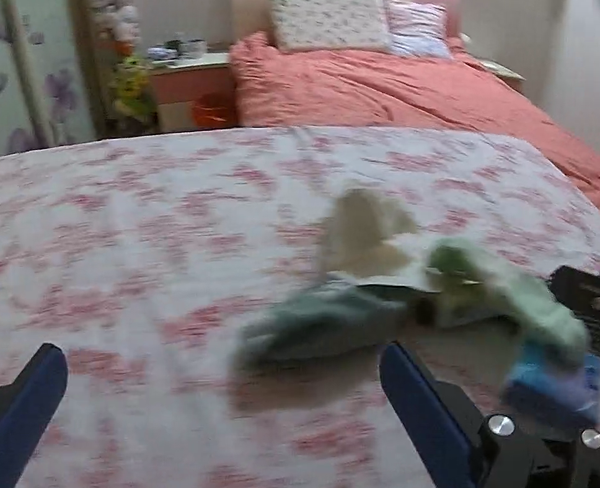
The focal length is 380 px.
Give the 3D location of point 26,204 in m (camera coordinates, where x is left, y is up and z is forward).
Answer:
(0.264, 0.040, 0.302)

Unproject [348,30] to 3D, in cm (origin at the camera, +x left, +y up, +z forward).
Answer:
(-31.0, 114.6, 183.4)

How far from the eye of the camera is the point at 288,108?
3.957ft

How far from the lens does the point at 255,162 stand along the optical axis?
1.208ft

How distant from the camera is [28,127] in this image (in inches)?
47.18

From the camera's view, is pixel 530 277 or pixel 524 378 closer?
pixel 524 378

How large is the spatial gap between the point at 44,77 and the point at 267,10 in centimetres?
123.7

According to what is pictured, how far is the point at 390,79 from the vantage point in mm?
1540

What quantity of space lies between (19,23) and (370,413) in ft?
5.413

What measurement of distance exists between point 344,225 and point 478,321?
11.0 cm

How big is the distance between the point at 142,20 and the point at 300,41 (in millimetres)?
922

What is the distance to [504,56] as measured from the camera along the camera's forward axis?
7.735 ft

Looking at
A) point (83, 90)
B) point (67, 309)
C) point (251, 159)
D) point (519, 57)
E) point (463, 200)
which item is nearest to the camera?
point (67, 309)

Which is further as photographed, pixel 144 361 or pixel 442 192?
pixel 442 192

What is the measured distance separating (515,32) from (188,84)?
96.27 inches

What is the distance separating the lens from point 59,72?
142.6 cm

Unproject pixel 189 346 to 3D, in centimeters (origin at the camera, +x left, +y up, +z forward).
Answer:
(6.1, -5.8, 20.2)

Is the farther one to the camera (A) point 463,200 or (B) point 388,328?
(A) point 463,200

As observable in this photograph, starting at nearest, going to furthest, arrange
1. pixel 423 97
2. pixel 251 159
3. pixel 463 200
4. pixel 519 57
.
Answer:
pixel 463 200, pixel 251 159, pixel 423 97, pixel 519 57

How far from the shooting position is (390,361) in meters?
0.108

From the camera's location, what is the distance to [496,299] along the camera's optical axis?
19.8cm

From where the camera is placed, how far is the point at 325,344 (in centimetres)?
18.4

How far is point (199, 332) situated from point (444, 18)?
253.9cm
